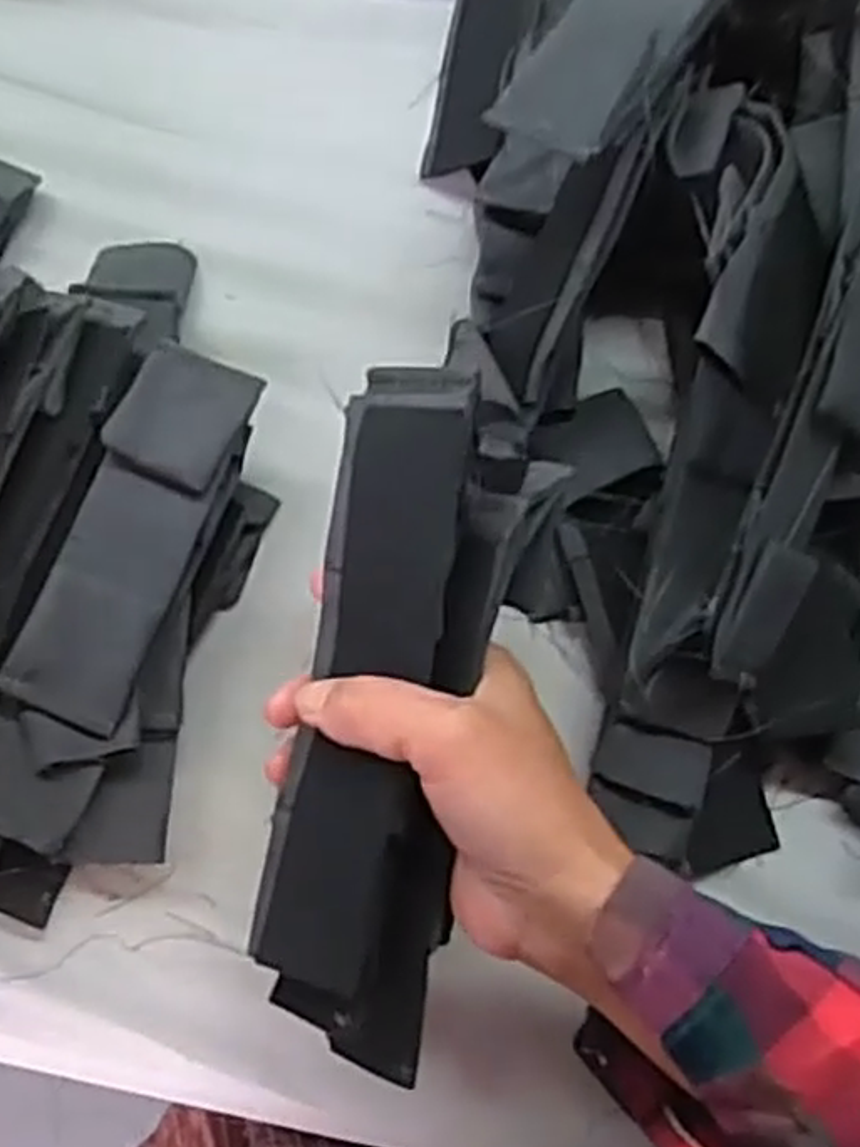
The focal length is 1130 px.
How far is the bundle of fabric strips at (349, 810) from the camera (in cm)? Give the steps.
Edges: (462, 371), (335, 1050)
Actual span ~ 22.2 cm
Span in the image = sqrt((462 - 335)**2 + (1050 - 371)**2) = 691 px
Distance from the camera = focal length * actual span / span in the image = 1130 * 22.2 / 691 = 36.3 cm
